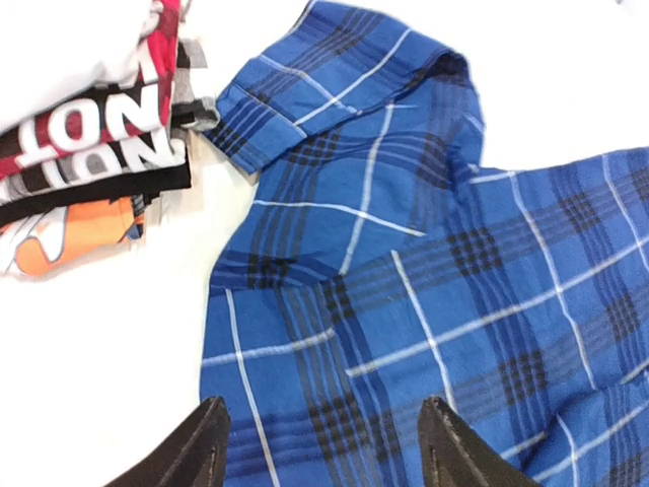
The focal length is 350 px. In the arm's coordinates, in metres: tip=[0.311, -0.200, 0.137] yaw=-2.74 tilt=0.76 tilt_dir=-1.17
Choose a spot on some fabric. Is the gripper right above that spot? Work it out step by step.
Fabric: pixel (104, 38)
Spot straight below the gripper: (323, 381)
Error right in the picture ~ -0.115 m
Error up in the picture ~ 0.163 m
Picture right, in the arm's axes = (cos(yaw), sin(yaw)) = (cos(-2.74), sin(-2.74)) = (-0.920, -0.391)
Picture up, in the arm's axes = (-sin(yaw), cos(yaw)) = (0.391, -0.920)
Move = error right * picture right + error up * picture up = -0.115 * (-0.920, -0.391) + 0.163 * (0.391, -0.920) = (0.170, -0.105) m
New position = tip + move = (0.311, -0.200) + (0.170, -0.105) = (0.481, -0.305) m
Length of the move = sqrt(0.170**2 + (-0.105)**2) = 0.200 m
Lined up (within 0.02 m)? 0.200 >= 0.02, so no
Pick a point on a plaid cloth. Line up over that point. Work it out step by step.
Plaid cloth: pixel (392, 273)
Spot straight below the gripper: (323, 381)
Error right in the picture ~ 0.049 m
Error up in the picture ~ 0.075 m
Picture right, in the arm's axes = (cos(yaw), sin(yaw)) = (cos(-2.74), sin(-2.74)) = (-0.920, -0.391)
Picture up, in the arm's axes = (-sin(yaw), cos(yaw)) = (0.391, -0.920)
Move = error right * picture right + error up * picture up = 0.049 * (-0.920, -0.391) + 0.075 * (0.391, -0.920) = (-0.016, -0.088) m
New position = tip + move = (0.311, -0.200) + (-0.016, -0.088) = (0.295, -0.288) m
Length of the move = sqrt((-0.016)**2 + (-0.088)**2) = 0.089 m
Lined up already (within 0.02 m)? 0.089 >= 0.02, so no
